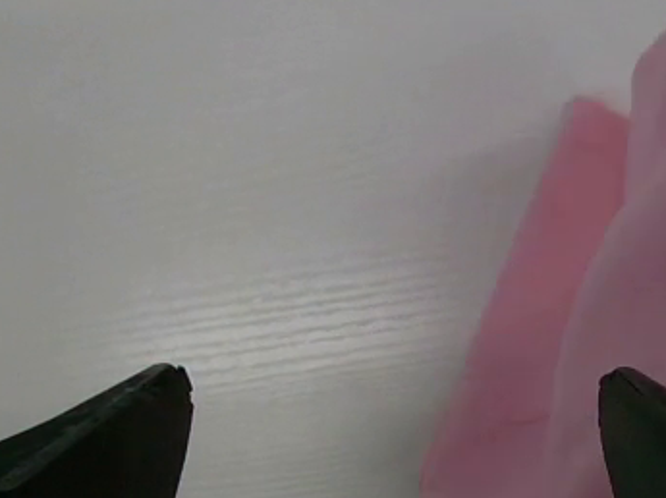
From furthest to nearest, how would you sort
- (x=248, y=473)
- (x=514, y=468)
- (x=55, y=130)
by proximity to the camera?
(x=55, y=130), (x=248, y=473), (x=514, y=468)

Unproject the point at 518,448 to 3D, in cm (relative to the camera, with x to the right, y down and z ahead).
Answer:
(6.6, 7.1, 26.1)

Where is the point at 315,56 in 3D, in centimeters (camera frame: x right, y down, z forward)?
(-0.6, -7.3, 29.8)

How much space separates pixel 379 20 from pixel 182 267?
0.12 meters

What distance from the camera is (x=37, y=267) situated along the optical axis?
11.96 inches

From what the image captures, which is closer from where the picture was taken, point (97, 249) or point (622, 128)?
point (622, 128)

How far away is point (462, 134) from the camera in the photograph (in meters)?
0.29

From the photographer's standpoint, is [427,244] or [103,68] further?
[103,68]

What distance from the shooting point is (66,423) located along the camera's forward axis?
0.11 meters

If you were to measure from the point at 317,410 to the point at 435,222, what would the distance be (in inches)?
3.25

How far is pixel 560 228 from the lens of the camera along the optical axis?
0.899 ft

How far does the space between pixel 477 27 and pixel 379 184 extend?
0.233 ft

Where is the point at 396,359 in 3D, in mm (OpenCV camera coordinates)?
(24, 41, 279)

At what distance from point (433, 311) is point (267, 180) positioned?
0.08 meters

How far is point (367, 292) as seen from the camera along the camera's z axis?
0.931 ft

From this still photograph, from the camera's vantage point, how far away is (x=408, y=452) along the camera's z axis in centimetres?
27.4

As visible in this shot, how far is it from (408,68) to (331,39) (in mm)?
32

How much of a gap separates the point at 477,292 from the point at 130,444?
0.18 metres

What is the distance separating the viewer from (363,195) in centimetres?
28.9

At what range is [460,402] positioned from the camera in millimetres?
272

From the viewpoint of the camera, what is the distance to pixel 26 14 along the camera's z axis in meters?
0.32

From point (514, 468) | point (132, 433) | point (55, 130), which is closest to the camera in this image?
point (132, 433)

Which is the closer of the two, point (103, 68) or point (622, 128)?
point (622, 128)
